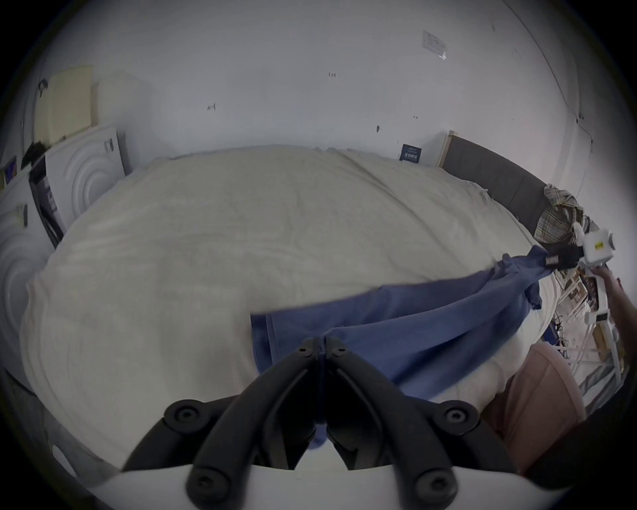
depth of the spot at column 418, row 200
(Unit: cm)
53.3 centimetres
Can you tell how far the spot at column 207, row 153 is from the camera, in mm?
744 millimetres
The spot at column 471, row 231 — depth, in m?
0.453 metres
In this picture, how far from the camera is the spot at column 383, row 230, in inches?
14.7 inches
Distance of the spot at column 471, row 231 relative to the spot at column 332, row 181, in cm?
45.8 centimetres
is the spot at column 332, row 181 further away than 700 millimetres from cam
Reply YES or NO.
NO
